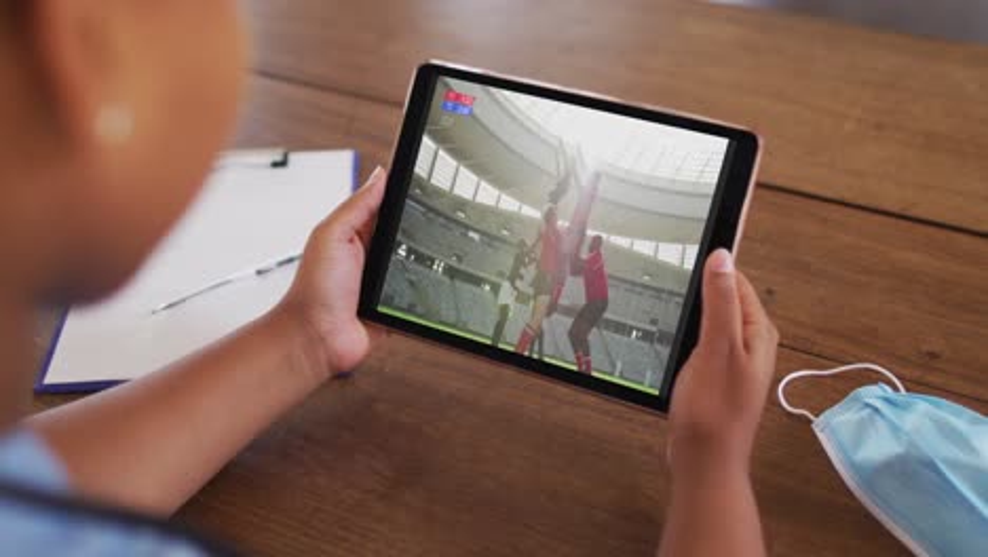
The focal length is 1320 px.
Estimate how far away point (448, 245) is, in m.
0.926
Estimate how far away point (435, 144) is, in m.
0.937
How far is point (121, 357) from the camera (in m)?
0.959
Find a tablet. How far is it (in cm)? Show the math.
Location: (554, 228)
Endpoints: (385, 203), (735, 250)
Size in pixels = sqrt((735 - 385)^2 + (250 - 203)^2) = 353 px
True size ≈ 24.3 cm
Depth = focal length * true size / size in pixels = 1320 * 24.3 / 353 = 90.9 cm
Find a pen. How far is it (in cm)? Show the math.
Location: (229, 281)
Endpoints: (153, 311), (300, 254)
Size in pixels = sqrt((300 - 153)^2 + (311 - 254)^2) = 158 px
True size ≈ 12.2 cm
Depth = focal length * true size / size in pixels = 1320 * 12.2 / 158 = 101.9 cm
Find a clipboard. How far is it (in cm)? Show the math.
Location: (199, 256)
Endpoints: (34, 391), (351, 150)
Size in pixels = sqrt((351 - 34)^2 + (391 - 150)^2) = 398 px
True size ≈ 30.8 cm
Depth = focal length * true size / size in pixels = 1320 * 30.8 / 398 = 102.2 cm
